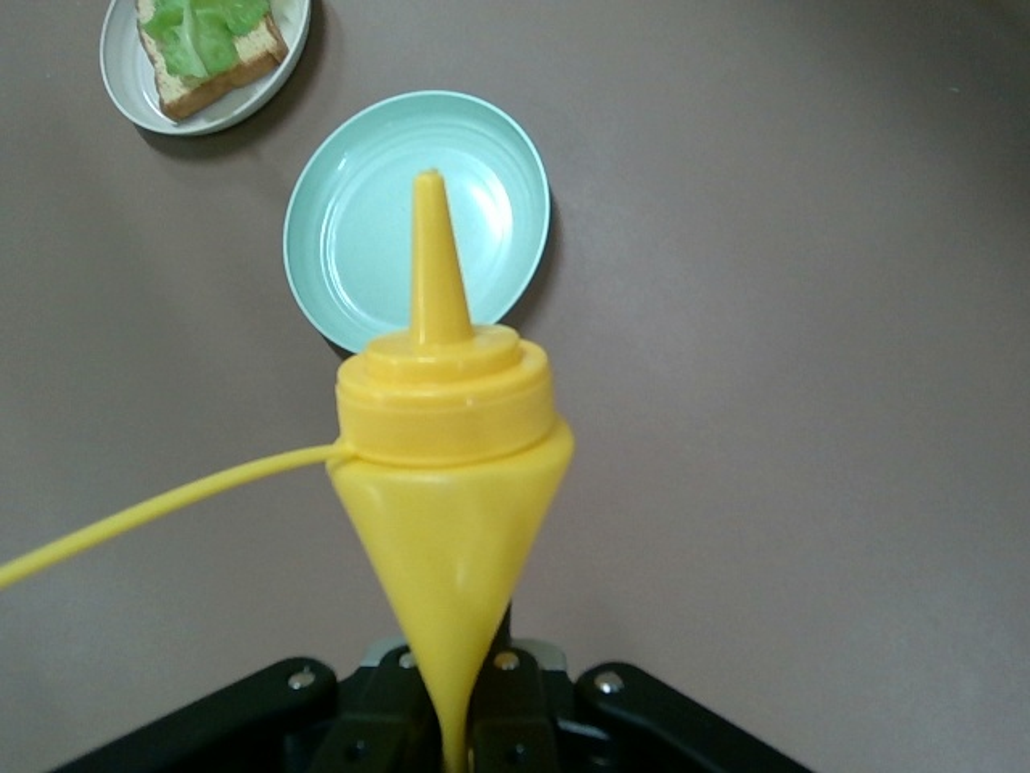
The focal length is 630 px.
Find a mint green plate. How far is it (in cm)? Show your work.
Position in the image: (348, 213)
Edges: (283, 243), (548, 187)
Size in pixels = sqrt((548 - 283)^2 + (243 - 187)^2) = 271 px
True size ≈ 19.8 cm
Distance = focal length * true size / size in pixels = 630 * 19.8 / 271 = 46.0 cm
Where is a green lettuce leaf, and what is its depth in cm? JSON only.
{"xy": [195, 31], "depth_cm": 47.6}
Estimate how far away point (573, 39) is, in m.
0.456
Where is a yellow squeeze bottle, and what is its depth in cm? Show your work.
Position in the image: (456, 438)
Edges: (340, 437), (546, 507)
Size in pixels = sqrt((546 - 340)^2 + (507 - 437)^2) = 218 px
True size ≈ 3.6 cm
Distance = focal length * true size / size in pixels = 630 * 3.6 / 218 = 10.4 cm
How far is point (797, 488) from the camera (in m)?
0.370
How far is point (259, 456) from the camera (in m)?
0.458
